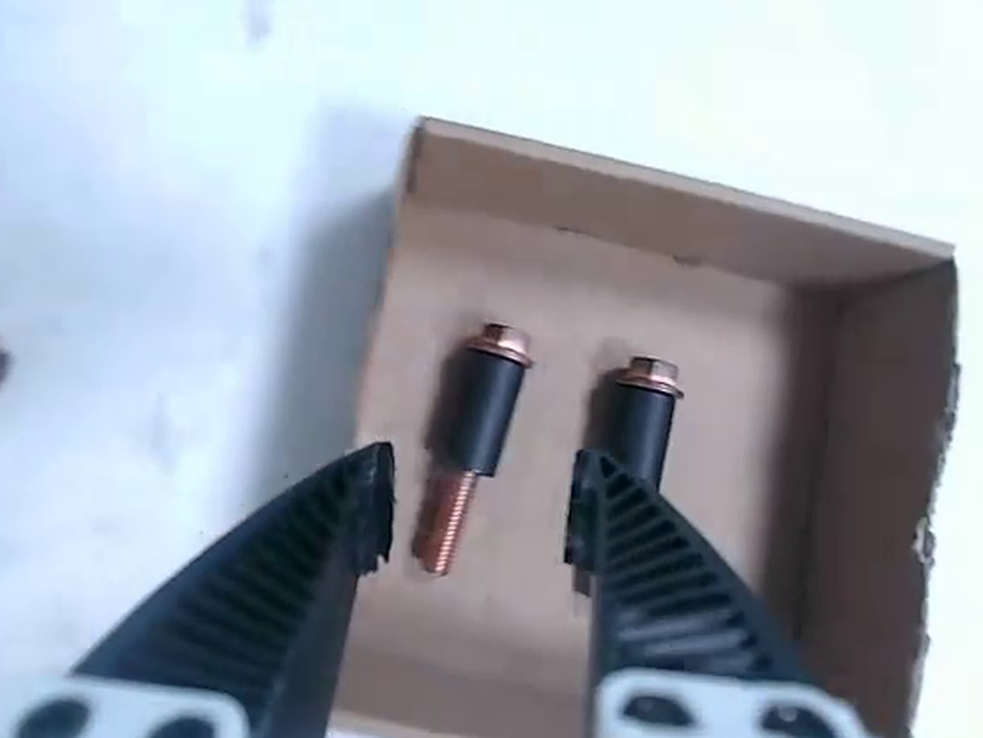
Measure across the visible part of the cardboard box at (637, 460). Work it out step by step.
True size ≈ 15.3 cm
Endpoints: (359, 425), (931, 498)
Apparent size = sqrt((931 - 359)^2 + (498 - 425)^2) = 577 px
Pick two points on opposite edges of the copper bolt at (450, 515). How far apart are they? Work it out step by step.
True size ≈ 2.9 cm
Endpoints: (435, 574), (461, 473)
Apparent size = sqrt((461 - 435)^2 + (574 - 473)^2) = 104 px
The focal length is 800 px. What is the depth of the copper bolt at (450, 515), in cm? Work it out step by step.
Depth = focal length * true size / apparent size = 800 * 2.9 / 104 = 22.3 cm
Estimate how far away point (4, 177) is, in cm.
22.7
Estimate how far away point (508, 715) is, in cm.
20.3
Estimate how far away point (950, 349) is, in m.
0.205
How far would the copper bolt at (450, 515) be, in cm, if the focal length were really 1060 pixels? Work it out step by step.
Depth = focal length * true size / apparent size = 1060 * 2.9 / 104 = 29.6 cm
